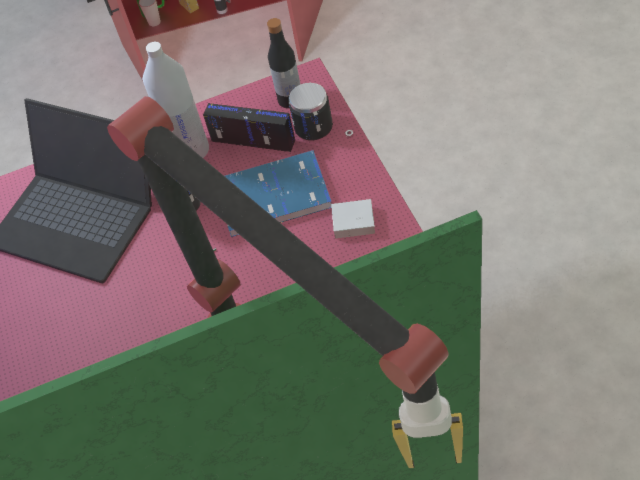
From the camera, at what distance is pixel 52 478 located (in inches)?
64.93

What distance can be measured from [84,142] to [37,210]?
19.1 centimetres

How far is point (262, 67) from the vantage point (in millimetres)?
3587

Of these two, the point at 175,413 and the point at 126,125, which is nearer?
the point at 126,125

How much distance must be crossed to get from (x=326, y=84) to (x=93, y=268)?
0.689 meters

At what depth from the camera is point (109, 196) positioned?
2082 mm

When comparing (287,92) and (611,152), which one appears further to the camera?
(611,152)

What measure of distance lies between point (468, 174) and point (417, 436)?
1852mm

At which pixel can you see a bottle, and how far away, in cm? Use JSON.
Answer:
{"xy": [174, 97], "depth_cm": 196.1}

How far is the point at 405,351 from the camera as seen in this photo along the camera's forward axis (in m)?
1.302

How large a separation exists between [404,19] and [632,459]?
188.6 centimetres

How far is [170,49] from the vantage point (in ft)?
12.185

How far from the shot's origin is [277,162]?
81.28 inches

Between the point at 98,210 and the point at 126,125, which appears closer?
the point at 126,125

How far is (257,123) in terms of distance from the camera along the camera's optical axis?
205.6cm

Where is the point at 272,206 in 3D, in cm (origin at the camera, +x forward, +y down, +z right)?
(199.4, -7.0, -10.0)

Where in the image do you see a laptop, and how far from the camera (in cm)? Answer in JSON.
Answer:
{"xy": [76, 196], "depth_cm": 209.5}

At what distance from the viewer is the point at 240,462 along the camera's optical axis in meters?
1.870

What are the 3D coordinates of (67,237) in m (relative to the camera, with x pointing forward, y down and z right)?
(2.029, -0.005, -0.540)
